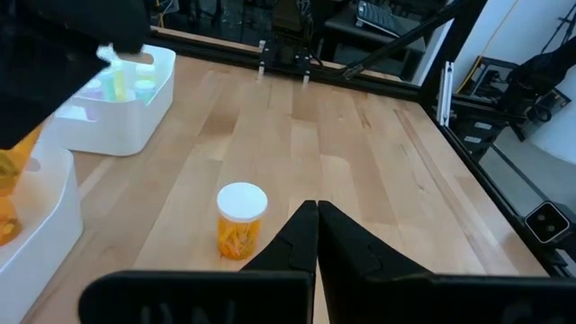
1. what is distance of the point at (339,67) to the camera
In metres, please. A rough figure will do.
0.79
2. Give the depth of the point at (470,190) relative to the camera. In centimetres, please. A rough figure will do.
47
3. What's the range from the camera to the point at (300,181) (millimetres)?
403
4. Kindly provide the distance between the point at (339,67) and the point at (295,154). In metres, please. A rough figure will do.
0.44
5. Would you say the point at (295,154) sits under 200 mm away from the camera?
no
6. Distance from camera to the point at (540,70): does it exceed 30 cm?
yes
